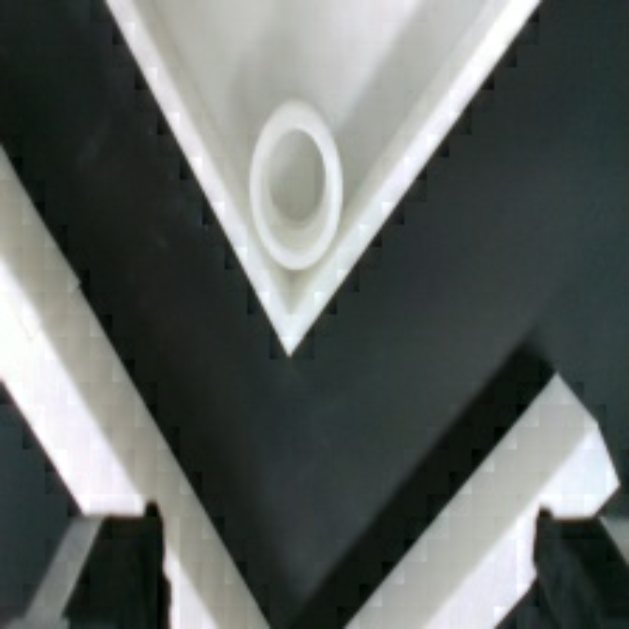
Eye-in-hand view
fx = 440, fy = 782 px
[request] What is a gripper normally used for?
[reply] Grasping and holding objects
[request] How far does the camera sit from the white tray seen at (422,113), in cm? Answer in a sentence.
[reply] It's 16.5 centimeters away.
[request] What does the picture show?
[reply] A white ring sits in the corner of a white tray-like object above a dark surface, with white angled bars below and dark gripper fingertips at the bottom corners.
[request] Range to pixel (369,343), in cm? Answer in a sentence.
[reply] It's roughly 19.9 centimeters from the lens.
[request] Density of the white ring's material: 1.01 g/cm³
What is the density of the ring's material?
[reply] 1.01 g/cm³
